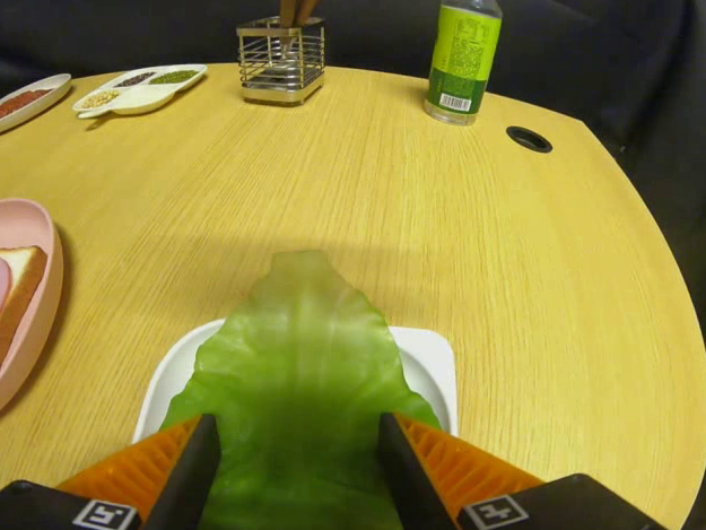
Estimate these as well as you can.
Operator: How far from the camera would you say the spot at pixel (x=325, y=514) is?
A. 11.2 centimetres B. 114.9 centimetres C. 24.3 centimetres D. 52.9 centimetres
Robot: A.
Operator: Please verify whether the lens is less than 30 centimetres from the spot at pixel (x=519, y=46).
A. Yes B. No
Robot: B.
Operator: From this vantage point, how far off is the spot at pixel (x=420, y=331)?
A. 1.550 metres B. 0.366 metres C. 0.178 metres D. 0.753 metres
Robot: C.
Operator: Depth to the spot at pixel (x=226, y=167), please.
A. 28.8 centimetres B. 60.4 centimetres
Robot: A.
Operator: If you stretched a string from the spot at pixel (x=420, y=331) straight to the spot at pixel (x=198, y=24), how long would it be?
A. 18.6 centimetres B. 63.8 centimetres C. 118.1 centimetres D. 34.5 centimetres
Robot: B.
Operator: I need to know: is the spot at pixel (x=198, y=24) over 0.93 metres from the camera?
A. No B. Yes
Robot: A.
